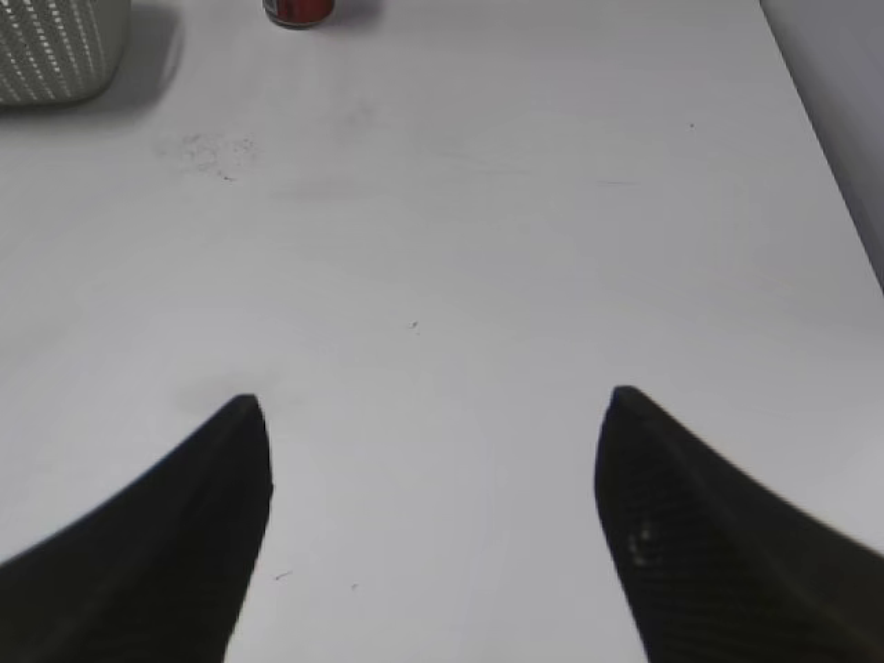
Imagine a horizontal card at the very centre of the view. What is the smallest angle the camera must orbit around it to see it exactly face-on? around 33 degrees
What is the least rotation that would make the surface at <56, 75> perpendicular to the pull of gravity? around 80 degrees
